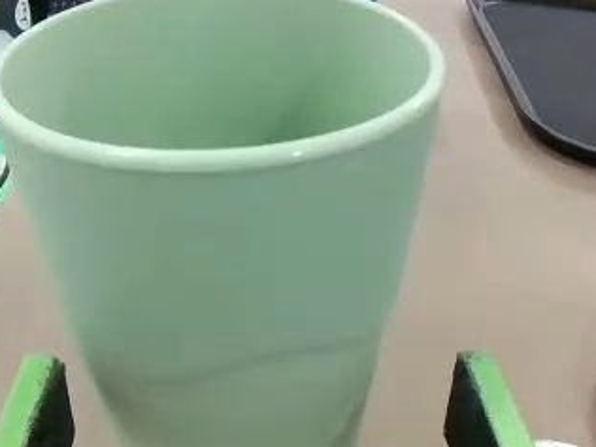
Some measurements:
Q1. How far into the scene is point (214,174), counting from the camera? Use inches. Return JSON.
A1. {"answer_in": 3.6}

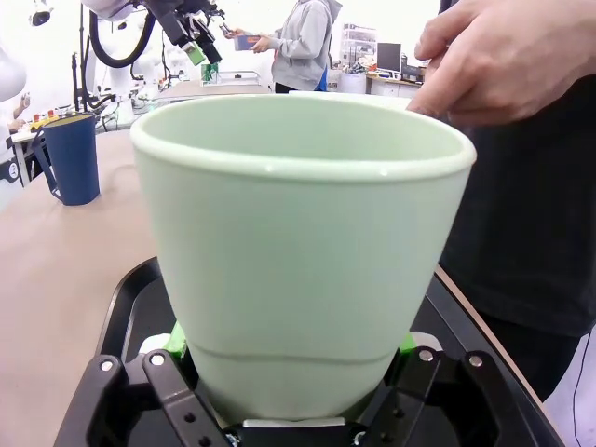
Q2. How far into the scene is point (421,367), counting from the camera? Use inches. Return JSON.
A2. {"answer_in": 3.6}

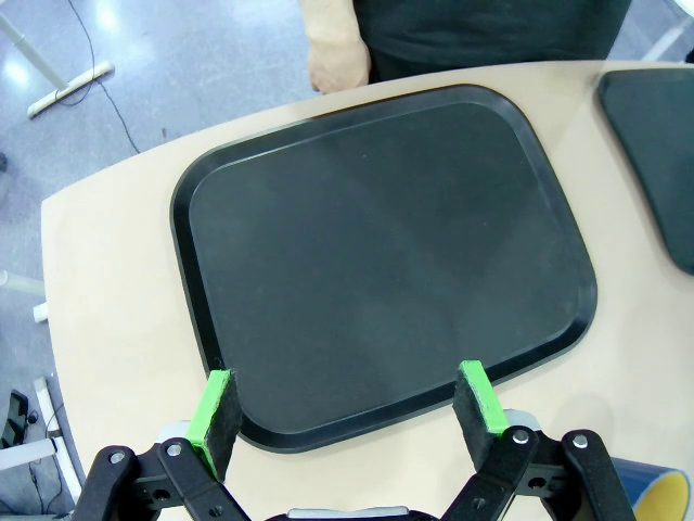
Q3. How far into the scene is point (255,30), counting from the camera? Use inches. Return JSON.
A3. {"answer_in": 53.5}

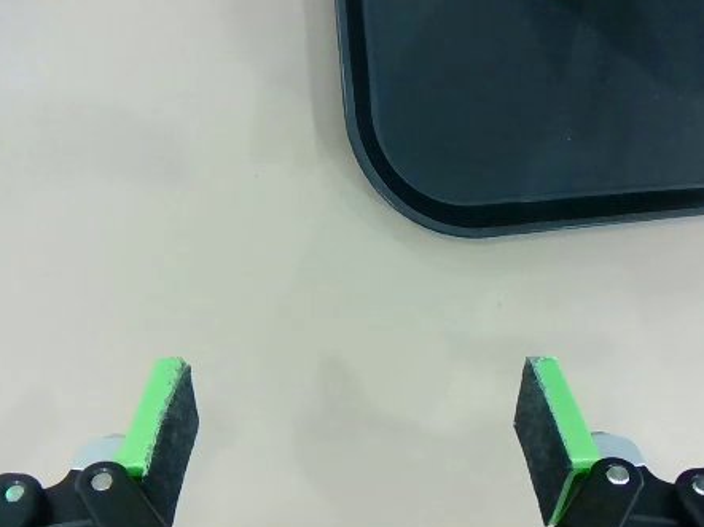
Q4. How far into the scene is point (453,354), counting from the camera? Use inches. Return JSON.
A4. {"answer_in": 11.1}

